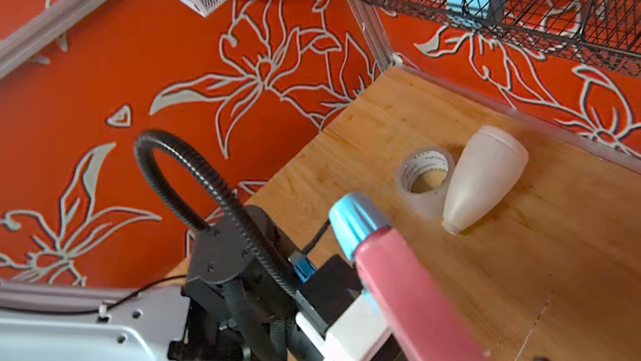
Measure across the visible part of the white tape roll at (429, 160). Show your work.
Actual span ~ 10.1 cm
Edge pixels: (414, 211), (431, 147)
Span in pixels = sqrt((431 - 414)**2 + (211 - 147)**2) = 66 px
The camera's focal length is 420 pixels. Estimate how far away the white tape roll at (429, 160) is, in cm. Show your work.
Distance from the camera = focal length * actual span / span in pixels = 420 * 10.1 / 66 = 64.3 cm
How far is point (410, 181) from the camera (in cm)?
67.5
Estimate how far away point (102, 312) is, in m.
0.316
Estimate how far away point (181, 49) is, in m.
0.729
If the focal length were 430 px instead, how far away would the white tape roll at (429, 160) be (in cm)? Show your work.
Distance from the camera = focal length * actual span / span in pixels = 430 * 10.1 / 66 = 65.8 cm
